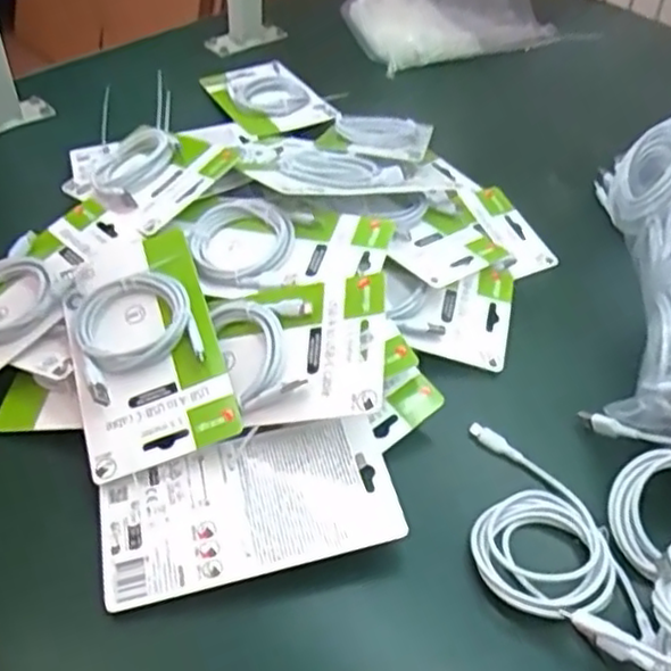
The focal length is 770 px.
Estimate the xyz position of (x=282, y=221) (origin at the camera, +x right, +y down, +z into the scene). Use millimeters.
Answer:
(-41, -87, 589)

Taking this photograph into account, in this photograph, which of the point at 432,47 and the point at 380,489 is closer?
the point at 380,489

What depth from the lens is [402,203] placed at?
2.063 feet

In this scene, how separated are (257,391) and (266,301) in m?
0.072

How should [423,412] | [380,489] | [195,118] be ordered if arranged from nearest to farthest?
[380,489], [423,412], [195,118]

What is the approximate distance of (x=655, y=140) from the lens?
2.179ft

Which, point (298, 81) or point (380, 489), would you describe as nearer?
point (380, 489)

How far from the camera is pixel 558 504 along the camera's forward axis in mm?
499

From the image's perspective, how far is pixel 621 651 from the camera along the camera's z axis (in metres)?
0.421

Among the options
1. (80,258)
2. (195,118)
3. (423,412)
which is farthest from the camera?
(195,118)

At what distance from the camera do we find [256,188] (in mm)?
616

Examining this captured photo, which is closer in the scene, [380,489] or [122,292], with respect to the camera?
[380,489]

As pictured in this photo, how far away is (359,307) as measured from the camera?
508mm

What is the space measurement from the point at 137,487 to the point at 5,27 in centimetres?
224.2

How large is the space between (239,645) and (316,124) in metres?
0.514

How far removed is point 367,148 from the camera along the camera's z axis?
0.709m

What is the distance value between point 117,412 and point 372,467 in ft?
0.572

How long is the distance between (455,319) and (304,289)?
0.138 meters

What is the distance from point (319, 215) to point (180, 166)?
5.39 inches

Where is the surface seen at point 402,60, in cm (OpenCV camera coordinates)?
(7.7, -31.8, 89.2)

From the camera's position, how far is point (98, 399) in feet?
1.666

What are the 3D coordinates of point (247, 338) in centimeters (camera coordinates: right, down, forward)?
(-6.2, 0.2, 54.4)

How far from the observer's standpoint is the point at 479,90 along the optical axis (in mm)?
917
